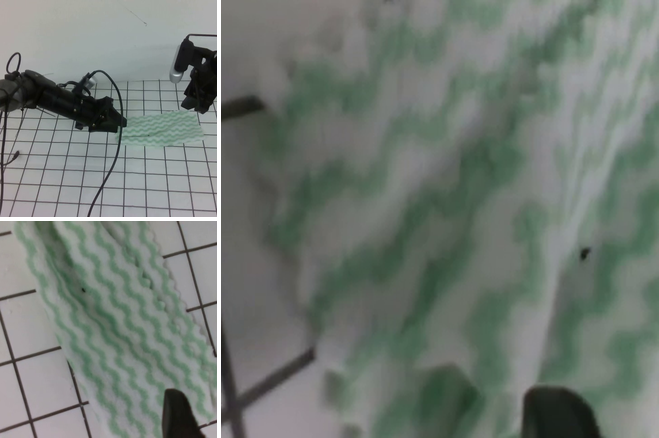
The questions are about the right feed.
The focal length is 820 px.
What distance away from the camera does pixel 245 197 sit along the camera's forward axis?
0.110 meters

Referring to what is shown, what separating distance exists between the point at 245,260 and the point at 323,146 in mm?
22

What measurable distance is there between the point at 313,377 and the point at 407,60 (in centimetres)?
5.5

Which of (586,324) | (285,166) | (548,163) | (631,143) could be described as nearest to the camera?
(285,166)

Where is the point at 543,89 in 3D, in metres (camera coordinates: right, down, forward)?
(0.021, -0.027, 0.174)

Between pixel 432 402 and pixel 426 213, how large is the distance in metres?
0.034

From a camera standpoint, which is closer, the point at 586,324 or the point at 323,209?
the point at 323,209

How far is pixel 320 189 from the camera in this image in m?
0.121

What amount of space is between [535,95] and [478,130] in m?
0.021

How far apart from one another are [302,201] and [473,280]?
0.046 m

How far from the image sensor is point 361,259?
0.128m

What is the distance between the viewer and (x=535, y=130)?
0.559 ft

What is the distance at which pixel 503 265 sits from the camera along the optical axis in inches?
6.20

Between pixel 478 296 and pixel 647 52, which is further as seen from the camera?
pixel 647 52

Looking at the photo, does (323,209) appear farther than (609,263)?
No

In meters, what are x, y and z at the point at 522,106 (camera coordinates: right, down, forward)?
(0.017, -0.023, 0.169)

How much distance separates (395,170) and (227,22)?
0.126 ft

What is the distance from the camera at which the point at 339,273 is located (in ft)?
0.409

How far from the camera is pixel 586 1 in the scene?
0.197 meters

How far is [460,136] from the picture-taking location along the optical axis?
15.2 centimetres

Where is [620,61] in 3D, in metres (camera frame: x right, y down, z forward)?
(0.044, -0.039, 0.210)

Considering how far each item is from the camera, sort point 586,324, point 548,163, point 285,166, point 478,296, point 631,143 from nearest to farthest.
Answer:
point 285,166, point 478,296, point 548,163, point 586,324, point 631,143

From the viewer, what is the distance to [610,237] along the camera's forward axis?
21.1 centimetres
